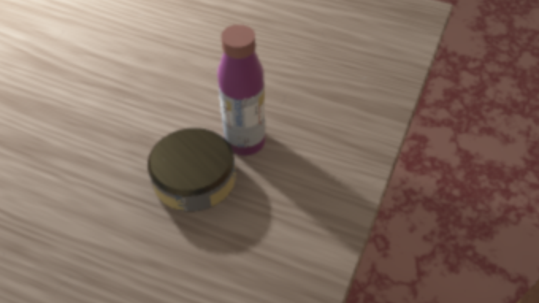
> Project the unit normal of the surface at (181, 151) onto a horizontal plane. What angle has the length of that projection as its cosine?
90°
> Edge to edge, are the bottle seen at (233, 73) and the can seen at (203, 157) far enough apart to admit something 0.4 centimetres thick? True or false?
true
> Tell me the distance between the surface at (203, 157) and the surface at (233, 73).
9.0 centimetres
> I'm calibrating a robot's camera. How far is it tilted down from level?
51°
